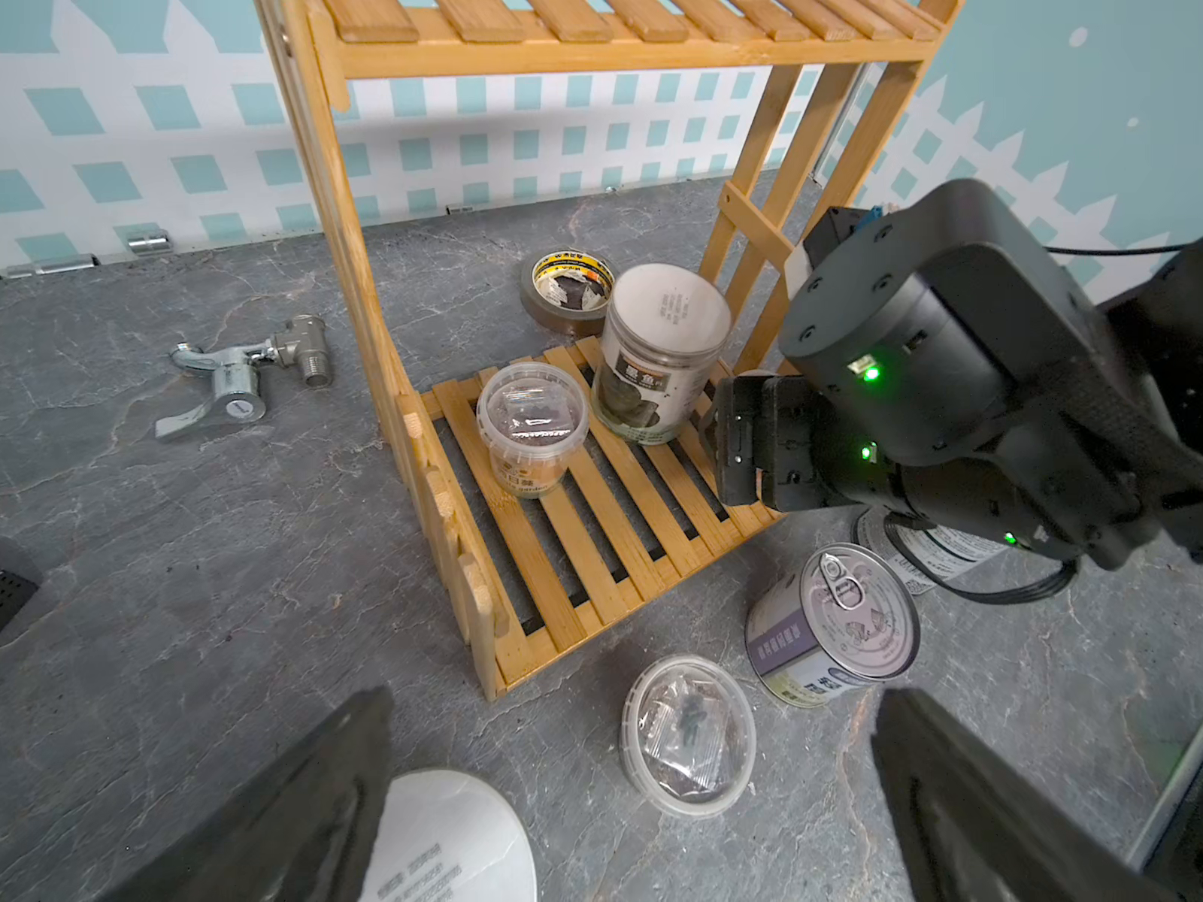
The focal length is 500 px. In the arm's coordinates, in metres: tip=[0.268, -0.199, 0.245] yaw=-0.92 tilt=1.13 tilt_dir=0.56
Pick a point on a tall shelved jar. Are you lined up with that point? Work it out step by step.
Tall shelved jar: pixel (661, 350)
Spot straight below the gripper: (547, 802)
Offset right in the picture ≈ 0.043 m
Offset up in the picture ≈ 0.213 m
Picture right, in the arm's axes = (cos(yaw), sin(yaw)) = (cos(-0.92), sin(-0.92)) = (0.606, -0.796)
Picture up, in the arm's axes = (-sin(yaw), cos(yaw)) = (0.796, 0.606)
Move = offset right × picture right + offset up × picture up = 0.043 × (0.606, -0.796) + 0.213 × (0.796, 0.606) = (0.196, 0.095) m
New position = tip + move = (0.268, -0.199) + (0.196, 0.095) = (0.464, -0.104) m
Distance to move = √(0.196² + 0.095²) = 0.218 m
Lined up (within 0.02 m)? 0.218 ≥ 0.02, so no
